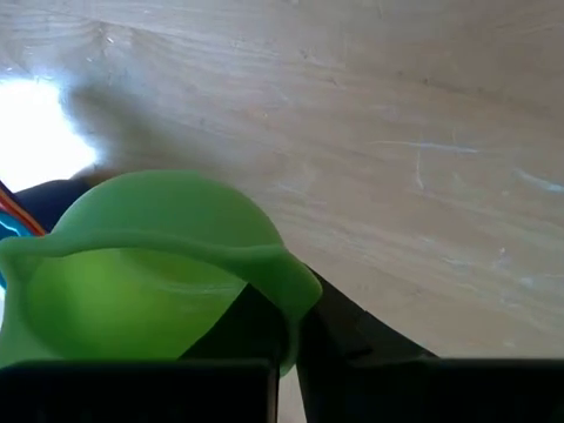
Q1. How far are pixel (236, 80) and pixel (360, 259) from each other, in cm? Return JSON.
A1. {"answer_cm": 11.3}

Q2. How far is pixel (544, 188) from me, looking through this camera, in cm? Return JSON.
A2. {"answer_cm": 15.9}

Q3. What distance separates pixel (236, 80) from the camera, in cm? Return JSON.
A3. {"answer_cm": 19.4}

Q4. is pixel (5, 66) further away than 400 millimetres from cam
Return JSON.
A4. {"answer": false}

